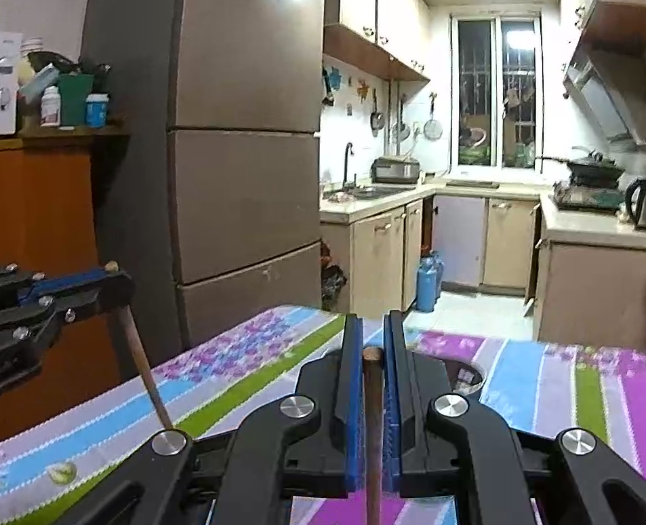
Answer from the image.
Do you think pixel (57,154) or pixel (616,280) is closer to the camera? The nearer to the camera, of pixel (57,154) and pixel (616,280), is pixel (57,154).
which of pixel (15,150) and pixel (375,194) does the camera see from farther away From the camera's viewpoint, the farther of pixel (15,150) and pixel (375,194) is pixel (375,194).
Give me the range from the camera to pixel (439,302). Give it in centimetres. The estimated depth of pixel (439,302) from the camera is 288.0 cm.
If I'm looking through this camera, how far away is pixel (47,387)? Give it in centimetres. Seen from the camera, pixel (47,387) lies at a depth of 85.7 cm.
